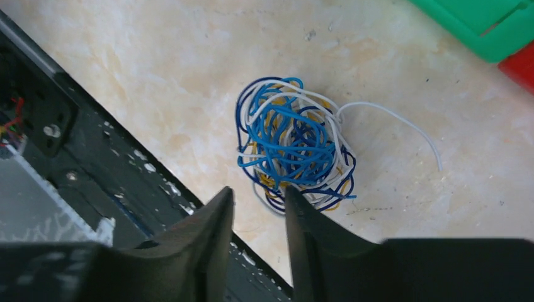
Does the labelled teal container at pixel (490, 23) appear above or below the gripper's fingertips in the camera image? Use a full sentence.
The labelled teal container at pixel (490, 23) appears above the gripper's fingertips in the camera image.
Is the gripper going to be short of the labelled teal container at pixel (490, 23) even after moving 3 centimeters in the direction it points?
yes
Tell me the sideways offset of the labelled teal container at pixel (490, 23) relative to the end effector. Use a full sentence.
The left-right offset of the labelled teal container at pixel (490, 23) with respect to the end effector is 10.9 centimeters to the right.
